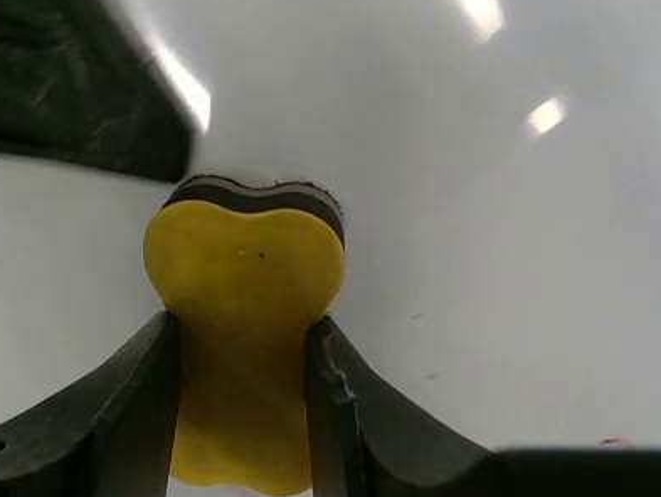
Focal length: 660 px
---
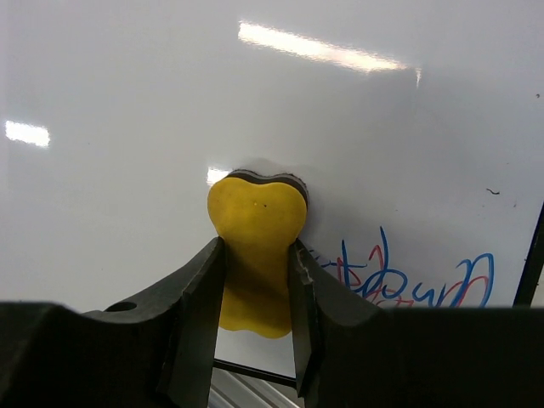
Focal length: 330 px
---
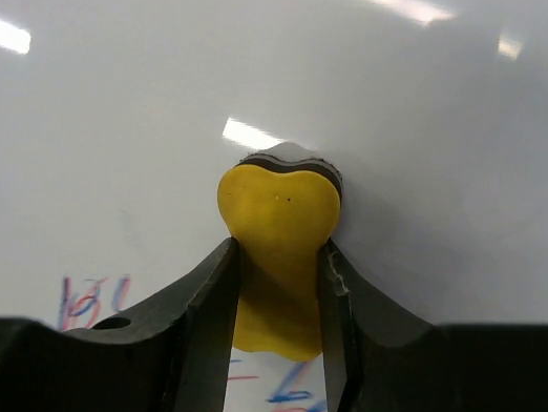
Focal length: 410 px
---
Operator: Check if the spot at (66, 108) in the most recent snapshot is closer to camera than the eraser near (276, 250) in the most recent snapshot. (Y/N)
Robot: N
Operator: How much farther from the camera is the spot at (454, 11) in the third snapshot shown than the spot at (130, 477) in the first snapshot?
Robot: 4.0 centimetres
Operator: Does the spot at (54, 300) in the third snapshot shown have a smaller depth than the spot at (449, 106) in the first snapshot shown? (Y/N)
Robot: N
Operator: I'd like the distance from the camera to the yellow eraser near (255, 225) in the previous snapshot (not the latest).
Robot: 13.3 centimetres
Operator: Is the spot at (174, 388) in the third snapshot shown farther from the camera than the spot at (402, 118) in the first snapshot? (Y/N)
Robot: N
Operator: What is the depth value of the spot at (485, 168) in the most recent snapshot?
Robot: 15.5 centimetres
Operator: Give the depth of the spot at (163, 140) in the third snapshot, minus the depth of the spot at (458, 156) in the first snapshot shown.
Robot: 3.7 centimetres
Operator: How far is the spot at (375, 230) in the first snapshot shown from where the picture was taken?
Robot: 14.5 centimetres
